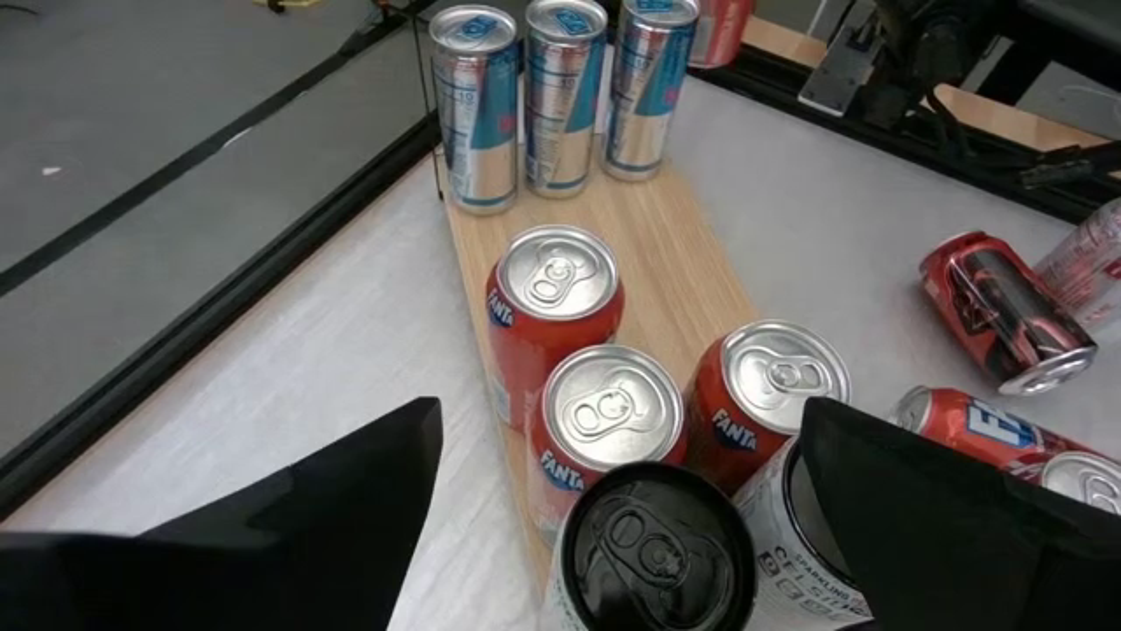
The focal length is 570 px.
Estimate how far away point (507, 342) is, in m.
0.26
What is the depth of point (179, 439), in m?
0.36
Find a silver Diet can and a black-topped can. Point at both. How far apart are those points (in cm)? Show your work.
Silver Diet can: at (473, 32), depth ≈ 33.5 cm
Black-topped can: at (652, 572), depth ≈ 15.3 cm
Difference in the image plane ≈ 25.2 cm
Depth difference = 33.5 − 15.3 = 18.2 cm
Distance = √(difference in the image plane² + depth difference²) = √(25.2² + 18.2²) = 31.1 cm
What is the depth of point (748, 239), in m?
0.50
